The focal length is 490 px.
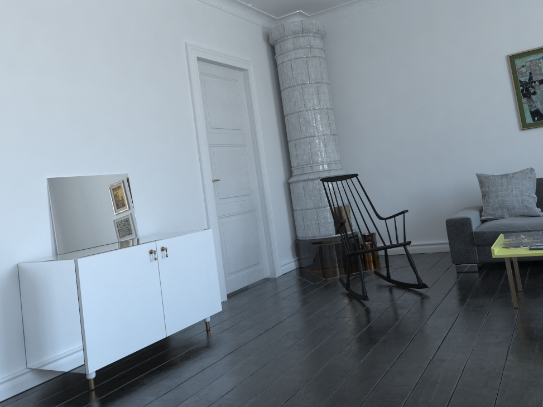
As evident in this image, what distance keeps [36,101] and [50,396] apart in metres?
1.80

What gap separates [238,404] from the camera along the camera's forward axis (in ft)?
7.90

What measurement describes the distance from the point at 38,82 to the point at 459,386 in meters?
3.04

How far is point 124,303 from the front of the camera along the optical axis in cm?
302

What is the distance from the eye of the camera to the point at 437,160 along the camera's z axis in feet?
18.2

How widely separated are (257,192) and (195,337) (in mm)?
2214

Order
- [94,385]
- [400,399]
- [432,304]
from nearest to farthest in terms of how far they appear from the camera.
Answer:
[400,399], [94,385], [432,304]

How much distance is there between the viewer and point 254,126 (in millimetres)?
5498

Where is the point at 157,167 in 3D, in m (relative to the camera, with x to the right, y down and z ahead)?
(-0.96, -0.30, 4.13)

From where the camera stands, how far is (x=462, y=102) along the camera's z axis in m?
5.35

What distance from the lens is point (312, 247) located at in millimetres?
5689

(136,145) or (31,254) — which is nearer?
(31,254)

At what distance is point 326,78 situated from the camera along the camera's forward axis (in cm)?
581

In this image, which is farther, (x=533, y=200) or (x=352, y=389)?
(x=533, y=200)

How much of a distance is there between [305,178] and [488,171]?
1.99 m

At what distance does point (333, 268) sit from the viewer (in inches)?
220

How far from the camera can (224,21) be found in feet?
17.1

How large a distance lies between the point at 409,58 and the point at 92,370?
181 inches

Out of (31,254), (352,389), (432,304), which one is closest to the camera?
(352,389)

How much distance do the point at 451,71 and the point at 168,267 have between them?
3871 mm

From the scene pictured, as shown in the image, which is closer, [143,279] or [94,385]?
[94,385]

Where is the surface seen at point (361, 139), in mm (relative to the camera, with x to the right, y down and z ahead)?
(1107, -785, 5993)

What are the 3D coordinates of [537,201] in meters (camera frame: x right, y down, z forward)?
(2.54, -0.02, 4.70)
